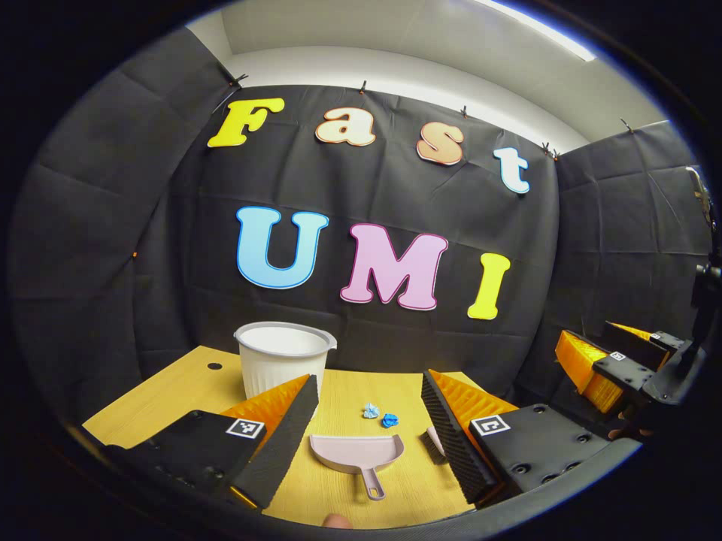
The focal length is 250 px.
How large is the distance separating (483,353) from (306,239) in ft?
2.740

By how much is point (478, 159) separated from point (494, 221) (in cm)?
30.5

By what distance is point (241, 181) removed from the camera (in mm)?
739

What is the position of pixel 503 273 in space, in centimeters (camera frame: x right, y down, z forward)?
(54.9, 1.2, 81.2)

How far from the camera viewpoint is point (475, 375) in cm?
82.5

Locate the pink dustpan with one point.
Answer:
[357,453]

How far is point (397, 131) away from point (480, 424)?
1008 millimetres

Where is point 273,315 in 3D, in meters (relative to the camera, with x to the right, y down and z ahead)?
(-0.299, 0.172, 0.768)

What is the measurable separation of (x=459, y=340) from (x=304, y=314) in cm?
57.4

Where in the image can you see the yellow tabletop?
(184, 387)

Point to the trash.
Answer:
[391,421]

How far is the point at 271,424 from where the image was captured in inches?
2.91

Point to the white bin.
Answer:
(283,361)

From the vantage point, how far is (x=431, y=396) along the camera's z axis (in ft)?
0.360

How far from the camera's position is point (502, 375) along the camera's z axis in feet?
2.755

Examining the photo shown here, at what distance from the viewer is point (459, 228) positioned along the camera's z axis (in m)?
0.792

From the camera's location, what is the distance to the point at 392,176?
0.783m

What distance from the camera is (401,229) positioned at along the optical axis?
795 millimetres
